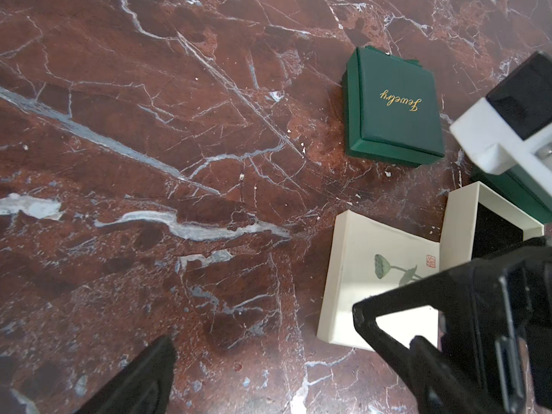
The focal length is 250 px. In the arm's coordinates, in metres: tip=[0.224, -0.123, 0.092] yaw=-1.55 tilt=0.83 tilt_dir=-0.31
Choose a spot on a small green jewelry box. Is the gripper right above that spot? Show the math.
Small green jewelry box: pixel (391, 115)
Going straight down, the gripper lands at: (252, 326)
Error right in the image ~ 0.104 m
Error up in the image ~ 0.152 m
Image right, in the arm's axes = (cos(yaw), sin(yaw)) = (cos(-1.55), sin(-1.55)) = (0.021, -1.000)
Image up, in the arm's axes = (-sin(yaw), cos(yaw)) = (1.000, 0.021)
Move = error right * image right + error up * image up = 0.104 * (0.021, -1.000) + 0.152 * (1.000, 0.021) = (0.154, -0.101) m
Target = tip + move = (0.224, -0.123) + (0.154, -0.101) = (0.378, -0.224) m
Distance to move = sqrt(0.154**2 + (-0.101)**2) = 0.184 m
Lined up (within 0.02 m)? 0.184 >= 0.02, so no
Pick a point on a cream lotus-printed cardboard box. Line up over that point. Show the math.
Cream lotus-printed cardboard box: pixel (381, 258)
Going straight down, the gripper lands at: (252, 326)
Error right in the image ~ 0.092 m
Error up in the image ~ 0.043 m
Image right, in the arm's axes = (cos(yaw), sin(yaw)) = (cos(-1.55), sin(-1.55)) = (0.021, -1.000)
Image up, in the arm's axes = (-sin(yaw), cos(yaw)) = (1.000, 0.021)
Move = error right * image right + error up * image up = 0.092 * (0.021, -1.000) + 0.043 * (1.000, 0.021) = (0.045, -0.091) m
Target = tip + move = (0.224, -0.123) + (0.045, -0.091) = (0.269, -0.214) m
Distance to move = sqrt(0.045**2 + (-0.091)**2) = 0.102 m
Lined up before the move (within 0.02 m)? 0.102 >= 0.02, so no
